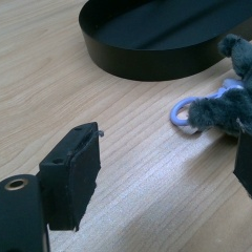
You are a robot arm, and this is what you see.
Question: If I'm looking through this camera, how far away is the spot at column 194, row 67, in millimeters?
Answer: 192 mm

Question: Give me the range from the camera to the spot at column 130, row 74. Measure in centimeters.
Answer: 20.0 cm

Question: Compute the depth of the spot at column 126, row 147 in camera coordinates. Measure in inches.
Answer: 6.3 in

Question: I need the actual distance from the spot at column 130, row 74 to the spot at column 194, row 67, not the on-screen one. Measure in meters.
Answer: 0.056 m

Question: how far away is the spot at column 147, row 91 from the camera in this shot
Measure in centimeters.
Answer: 19.2 cm

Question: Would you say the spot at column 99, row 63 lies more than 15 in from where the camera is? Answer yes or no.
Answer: no

